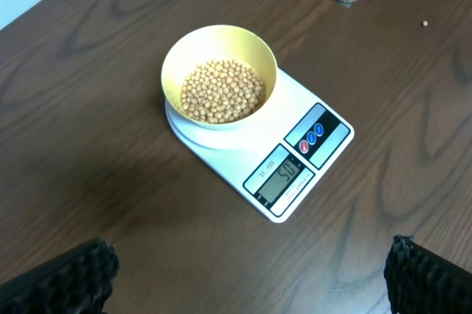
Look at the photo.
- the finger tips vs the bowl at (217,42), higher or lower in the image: lower
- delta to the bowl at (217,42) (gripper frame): 42 mm left, 46 mm up and 277 mm forward
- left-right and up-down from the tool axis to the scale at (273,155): 23 mm right and 71 mm down
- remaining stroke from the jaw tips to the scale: 224 mm
